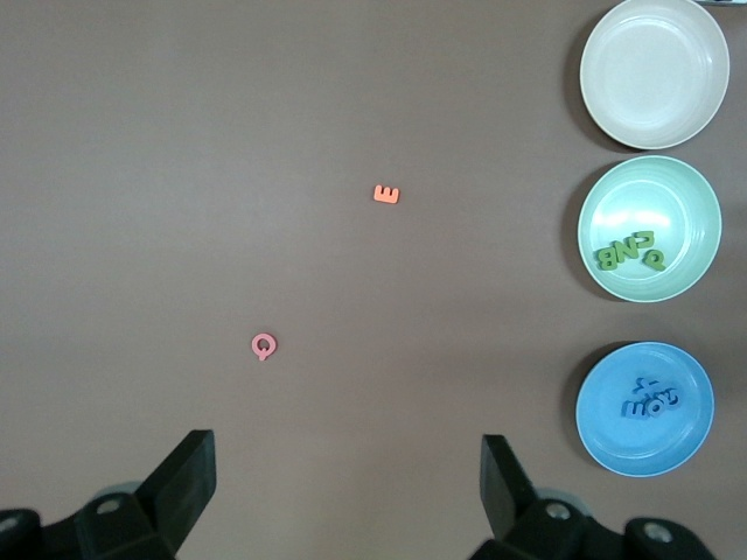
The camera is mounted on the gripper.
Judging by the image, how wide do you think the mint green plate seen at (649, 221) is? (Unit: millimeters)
193 mm.
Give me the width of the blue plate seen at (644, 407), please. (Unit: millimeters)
196 mm.
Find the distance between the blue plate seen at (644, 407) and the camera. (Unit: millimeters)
649 mm.
